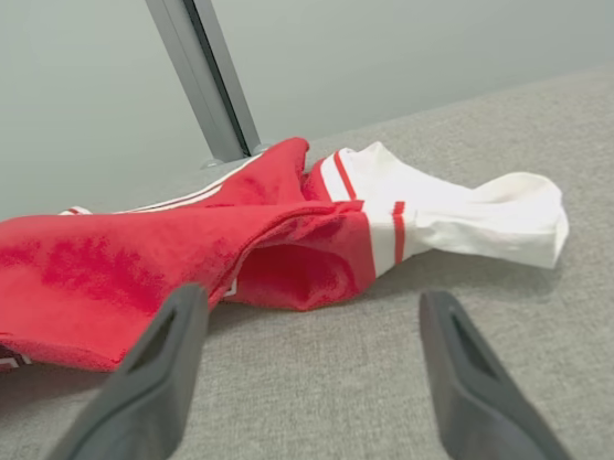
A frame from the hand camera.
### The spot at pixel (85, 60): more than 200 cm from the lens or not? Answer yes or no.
no

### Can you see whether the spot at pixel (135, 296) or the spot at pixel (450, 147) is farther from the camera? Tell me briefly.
The spot at pixel (450, 147).

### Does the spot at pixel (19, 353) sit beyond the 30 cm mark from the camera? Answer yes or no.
no

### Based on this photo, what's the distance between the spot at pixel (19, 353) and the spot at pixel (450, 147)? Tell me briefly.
Approximately 24.0 cm.

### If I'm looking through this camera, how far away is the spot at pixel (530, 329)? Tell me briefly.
Depth: 18.4 cm.

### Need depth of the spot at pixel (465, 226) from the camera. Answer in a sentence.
That's 18.8 cm.

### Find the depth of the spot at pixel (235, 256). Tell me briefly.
Looks like 19.6 cm.

